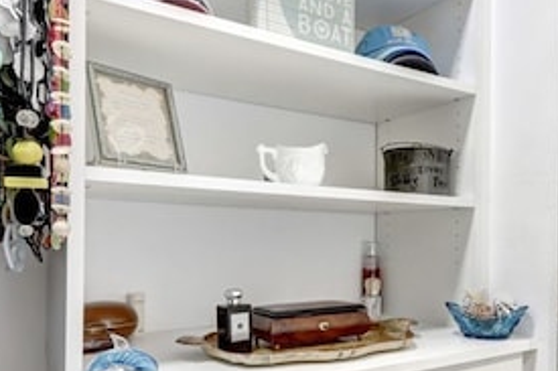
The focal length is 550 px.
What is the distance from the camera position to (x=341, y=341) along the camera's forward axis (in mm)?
1088

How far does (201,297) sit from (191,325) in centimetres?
8

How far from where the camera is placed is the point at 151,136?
117 centimetres

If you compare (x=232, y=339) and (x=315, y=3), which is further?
(x=315, y=3)

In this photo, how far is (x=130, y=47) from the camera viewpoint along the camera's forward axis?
124 centimetres

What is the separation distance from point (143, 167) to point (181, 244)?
0.37 m

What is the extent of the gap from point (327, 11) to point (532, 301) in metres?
0.84

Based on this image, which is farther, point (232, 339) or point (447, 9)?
point (447, 9)

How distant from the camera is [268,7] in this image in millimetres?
1268

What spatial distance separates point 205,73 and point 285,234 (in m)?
0.47

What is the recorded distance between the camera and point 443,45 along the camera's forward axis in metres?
1.53

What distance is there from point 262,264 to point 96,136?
595 millimetres

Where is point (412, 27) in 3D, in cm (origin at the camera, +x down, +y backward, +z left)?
(-47, -167, -42)

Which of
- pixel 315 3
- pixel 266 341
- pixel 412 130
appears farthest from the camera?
pixel 412 130

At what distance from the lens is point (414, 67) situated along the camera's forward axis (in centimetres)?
136

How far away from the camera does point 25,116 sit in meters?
0.94

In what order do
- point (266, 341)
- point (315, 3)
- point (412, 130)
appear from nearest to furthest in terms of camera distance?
1. point (266, 341)
2. point (315, 3)
3. point (412, 130)

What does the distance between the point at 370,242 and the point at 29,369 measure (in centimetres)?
92

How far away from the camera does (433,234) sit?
1481 mm

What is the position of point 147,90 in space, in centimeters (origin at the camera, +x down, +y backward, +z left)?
(-19, -123, 25)

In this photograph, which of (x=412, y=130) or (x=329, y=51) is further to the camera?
(x=412, y=130)

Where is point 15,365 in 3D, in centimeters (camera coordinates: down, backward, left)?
(39, -126, 53)

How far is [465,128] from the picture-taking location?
4.59 ft
